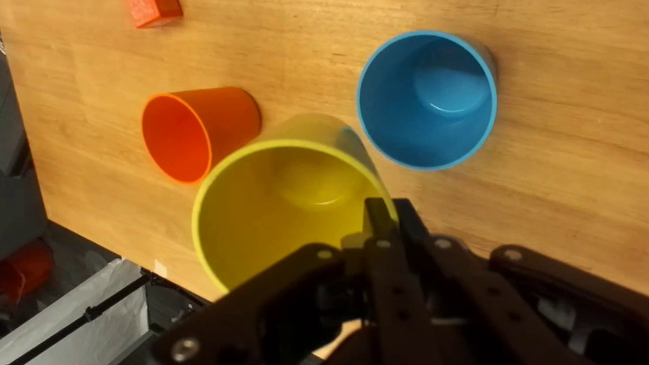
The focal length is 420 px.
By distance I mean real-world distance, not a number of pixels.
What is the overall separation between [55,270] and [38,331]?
0.841 m

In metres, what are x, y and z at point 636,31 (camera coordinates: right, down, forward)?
(0.177, -0.086, 0.246)

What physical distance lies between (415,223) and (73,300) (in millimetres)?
1874

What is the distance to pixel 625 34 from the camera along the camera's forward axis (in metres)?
0.249

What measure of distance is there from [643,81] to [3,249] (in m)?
2.369

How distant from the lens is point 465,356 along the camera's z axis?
87 millimetres

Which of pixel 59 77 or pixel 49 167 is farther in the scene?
pixel 49 167

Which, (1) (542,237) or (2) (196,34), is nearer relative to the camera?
(1) (542,237)

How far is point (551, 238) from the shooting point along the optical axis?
1.026ft

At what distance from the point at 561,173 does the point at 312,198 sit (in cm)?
17.7

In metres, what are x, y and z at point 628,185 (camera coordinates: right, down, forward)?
(0.195, 0.002, 0.277)

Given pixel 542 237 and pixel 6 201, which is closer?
pixel 542 237

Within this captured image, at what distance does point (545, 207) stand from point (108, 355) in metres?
1.969

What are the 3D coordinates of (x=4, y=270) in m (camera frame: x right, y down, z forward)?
(-1.681, 0.461, 2.158)

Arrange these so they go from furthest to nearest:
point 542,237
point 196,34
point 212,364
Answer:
point 196,34 → point 542,237 → point 212,364

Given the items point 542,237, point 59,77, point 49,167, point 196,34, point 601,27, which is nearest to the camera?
point 601,27

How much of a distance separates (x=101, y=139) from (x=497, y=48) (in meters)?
0.461

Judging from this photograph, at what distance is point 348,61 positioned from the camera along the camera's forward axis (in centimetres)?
33.1

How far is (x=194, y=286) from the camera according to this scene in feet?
1.785

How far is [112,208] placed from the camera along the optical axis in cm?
56.5

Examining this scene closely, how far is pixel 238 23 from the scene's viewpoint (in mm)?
362

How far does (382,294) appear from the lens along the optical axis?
0.097m

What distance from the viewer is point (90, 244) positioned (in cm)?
197.5
